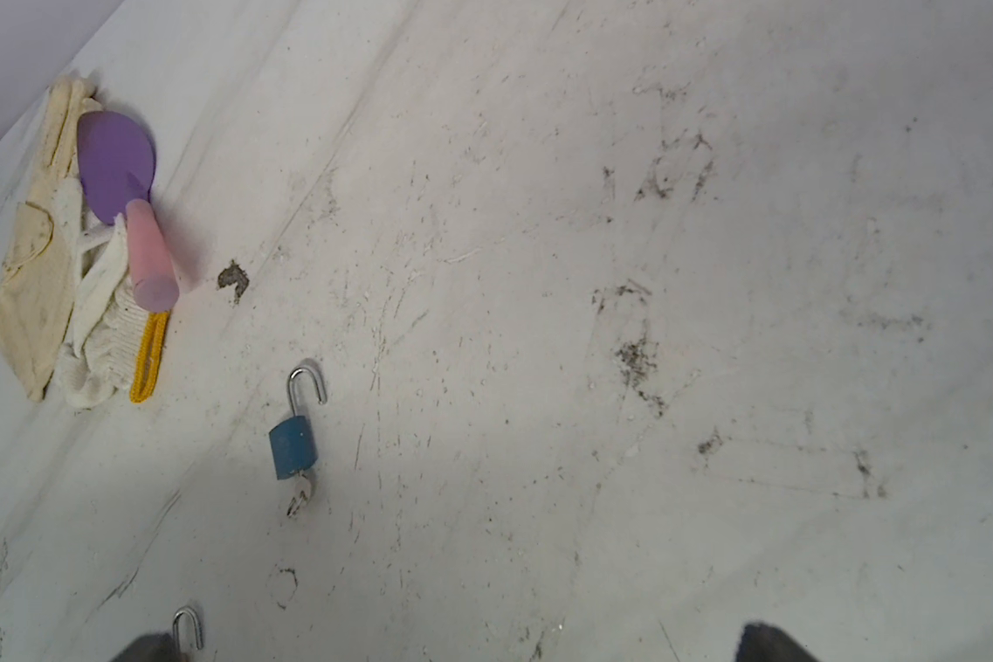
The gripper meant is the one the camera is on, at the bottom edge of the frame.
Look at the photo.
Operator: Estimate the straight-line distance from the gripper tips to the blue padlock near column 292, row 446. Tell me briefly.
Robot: roughly 222 millimeters
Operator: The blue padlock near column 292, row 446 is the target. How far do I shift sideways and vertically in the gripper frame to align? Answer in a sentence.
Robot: You'd move 79 millimeters to the left and 101 millimeters down.
